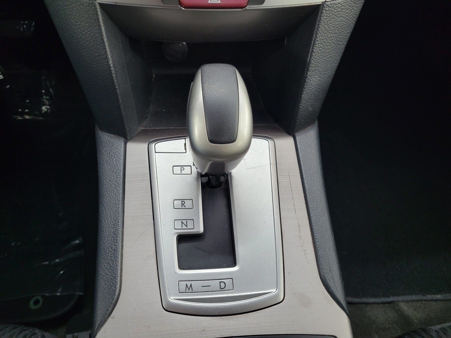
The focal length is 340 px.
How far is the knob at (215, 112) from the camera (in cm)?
29.8
